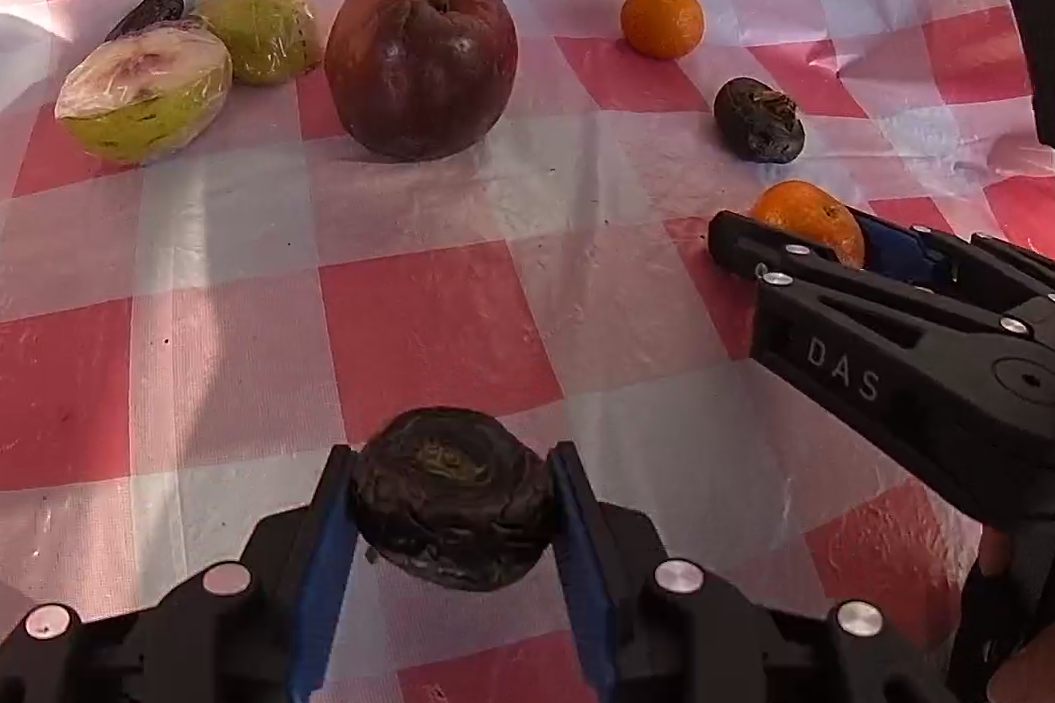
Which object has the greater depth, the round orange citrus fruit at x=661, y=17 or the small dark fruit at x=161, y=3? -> the round orange citrus fruit
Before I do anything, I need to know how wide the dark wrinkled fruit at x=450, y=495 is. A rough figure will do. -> 4 centimetres
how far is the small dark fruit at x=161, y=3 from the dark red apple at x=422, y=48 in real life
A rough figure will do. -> 12 centimetres
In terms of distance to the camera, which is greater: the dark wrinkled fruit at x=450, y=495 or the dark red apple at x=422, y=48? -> the dark red apple
